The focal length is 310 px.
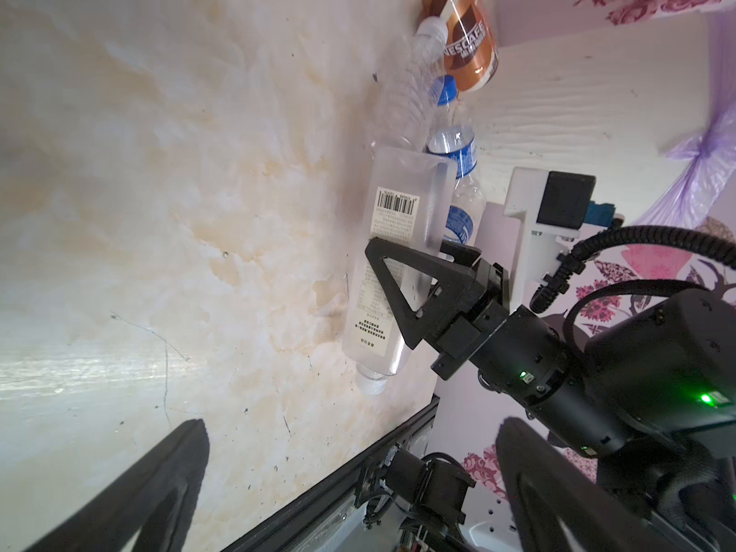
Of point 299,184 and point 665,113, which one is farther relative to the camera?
point 665,113

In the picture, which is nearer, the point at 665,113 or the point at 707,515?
the point at 707,515

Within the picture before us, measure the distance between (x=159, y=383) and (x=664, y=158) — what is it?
510mm

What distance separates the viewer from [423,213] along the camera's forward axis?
0.238m

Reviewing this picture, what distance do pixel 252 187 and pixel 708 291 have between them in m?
0.271

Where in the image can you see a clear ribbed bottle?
(405, 91)

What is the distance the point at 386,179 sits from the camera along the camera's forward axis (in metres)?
0.245

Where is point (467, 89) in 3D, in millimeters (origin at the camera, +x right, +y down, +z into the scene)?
(117, -209, 367)

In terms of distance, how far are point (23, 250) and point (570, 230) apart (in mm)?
276

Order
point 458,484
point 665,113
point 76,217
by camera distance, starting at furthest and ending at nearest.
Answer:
point 458,484 → point 665,113 → point 76,217

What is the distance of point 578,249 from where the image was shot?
200mm

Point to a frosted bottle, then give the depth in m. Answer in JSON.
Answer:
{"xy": [398, 210], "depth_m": 0.242}

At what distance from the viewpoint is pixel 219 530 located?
25.2cm

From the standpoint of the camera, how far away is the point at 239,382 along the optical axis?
23.2cm

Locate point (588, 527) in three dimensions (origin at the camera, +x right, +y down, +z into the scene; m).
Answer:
(0.043, 0.047, 0.066)

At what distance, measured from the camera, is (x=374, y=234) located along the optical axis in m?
0.245

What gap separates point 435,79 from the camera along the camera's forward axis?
11.16 inches

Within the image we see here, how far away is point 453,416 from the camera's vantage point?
831mm

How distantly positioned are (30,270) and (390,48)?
31.0 cm
